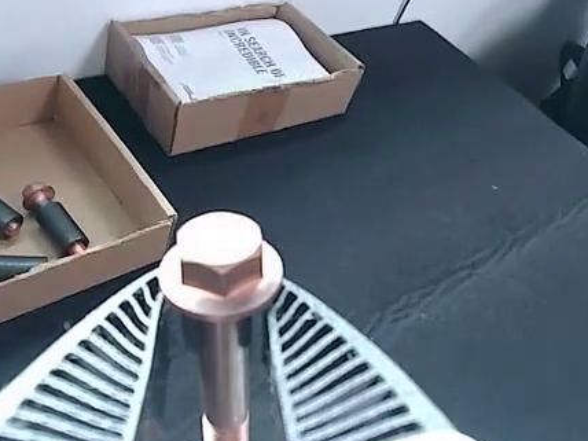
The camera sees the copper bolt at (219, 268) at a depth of 109 millimetres.
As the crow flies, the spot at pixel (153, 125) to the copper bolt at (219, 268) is 350 millimetres.
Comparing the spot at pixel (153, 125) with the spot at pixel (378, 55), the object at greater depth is the spot at pixel (378, 55).
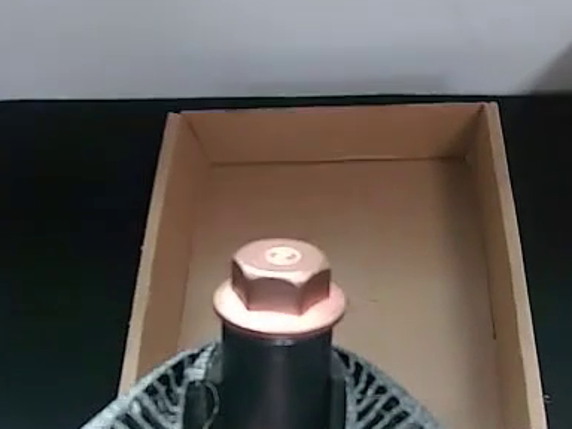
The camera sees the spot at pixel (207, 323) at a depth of 304 millimetres.
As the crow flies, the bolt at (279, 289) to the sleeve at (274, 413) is 23 millimetres.
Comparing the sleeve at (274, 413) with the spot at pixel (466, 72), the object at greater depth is the spot at pixel (466, 72).
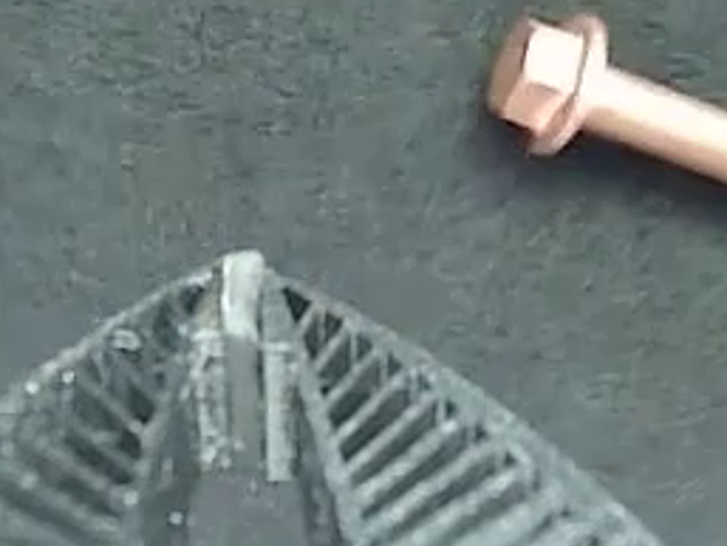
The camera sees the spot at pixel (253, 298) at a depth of 122 millimetres.
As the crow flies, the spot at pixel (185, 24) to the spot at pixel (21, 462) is 99 millimetres.
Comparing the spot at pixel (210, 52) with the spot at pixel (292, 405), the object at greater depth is the spot at pixel (210, 52).
